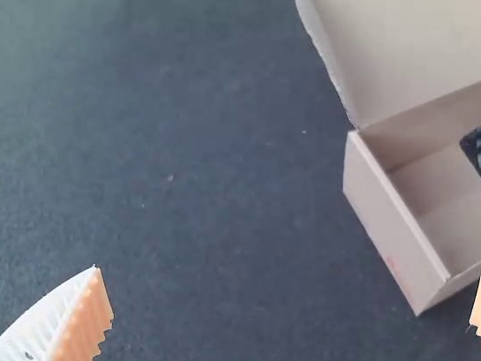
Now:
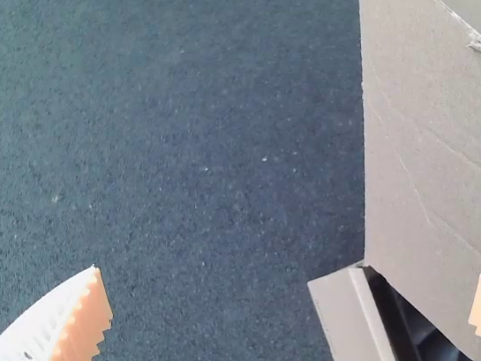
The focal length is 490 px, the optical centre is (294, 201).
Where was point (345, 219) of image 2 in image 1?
hidden
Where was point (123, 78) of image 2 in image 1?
[203, 104]
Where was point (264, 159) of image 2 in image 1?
[304, 132]
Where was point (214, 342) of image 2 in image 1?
[291, 243]
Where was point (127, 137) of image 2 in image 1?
[214, 135]
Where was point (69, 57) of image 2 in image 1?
[163, 98]
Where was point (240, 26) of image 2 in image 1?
[272, 62]
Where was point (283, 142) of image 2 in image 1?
[314, 121]
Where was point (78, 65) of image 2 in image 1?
[171, 101]
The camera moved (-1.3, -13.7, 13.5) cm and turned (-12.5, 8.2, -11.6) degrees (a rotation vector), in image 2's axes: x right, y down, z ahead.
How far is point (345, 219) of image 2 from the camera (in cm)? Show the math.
In image 1: hidden, so can't triangulate
Estimated depth ≈ 28.8 cm
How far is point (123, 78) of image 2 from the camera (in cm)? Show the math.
In image 1: (203, 104)
Lens distortion: too large to triangulate
Estimated depth ≈ 28.3 cm
